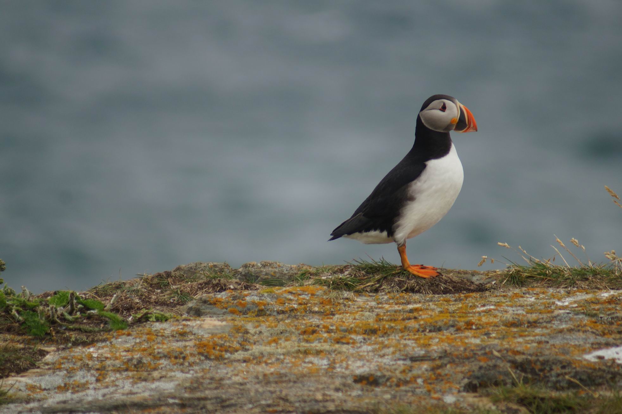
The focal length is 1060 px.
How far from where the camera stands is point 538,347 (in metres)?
7.11

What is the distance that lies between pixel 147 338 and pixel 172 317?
1.14 m

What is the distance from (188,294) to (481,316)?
5.26 meters

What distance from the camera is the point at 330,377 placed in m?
6.99

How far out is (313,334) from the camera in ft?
29.1

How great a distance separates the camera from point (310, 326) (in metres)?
9.15

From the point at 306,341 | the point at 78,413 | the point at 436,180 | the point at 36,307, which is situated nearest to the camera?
the point at 78,413

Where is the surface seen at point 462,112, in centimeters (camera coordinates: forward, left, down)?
(1488, -214, -134)

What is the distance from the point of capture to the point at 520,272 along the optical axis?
43.0 ft

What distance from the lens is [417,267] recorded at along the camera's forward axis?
46.4 ft

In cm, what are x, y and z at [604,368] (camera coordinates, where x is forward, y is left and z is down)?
(662, -184, 101)

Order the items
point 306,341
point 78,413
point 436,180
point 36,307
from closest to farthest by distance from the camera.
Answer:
point 78,413, point 306,341, point 36,307, point 436,180

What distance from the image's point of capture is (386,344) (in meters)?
7.98

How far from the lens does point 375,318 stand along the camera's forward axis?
9609 millimetres

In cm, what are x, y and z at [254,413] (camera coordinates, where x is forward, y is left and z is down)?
(608, 33, 119)

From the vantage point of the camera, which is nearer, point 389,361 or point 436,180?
point 389,361

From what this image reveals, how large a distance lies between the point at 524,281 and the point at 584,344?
18.5ft

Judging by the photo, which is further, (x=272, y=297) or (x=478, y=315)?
(x=272, y=297)

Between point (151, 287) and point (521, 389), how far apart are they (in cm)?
939

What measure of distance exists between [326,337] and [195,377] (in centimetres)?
154

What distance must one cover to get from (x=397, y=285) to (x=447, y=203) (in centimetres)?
251

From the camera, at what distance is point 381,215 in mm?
14594

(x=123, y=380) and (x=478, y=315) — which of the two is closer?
(x=123, y=380)
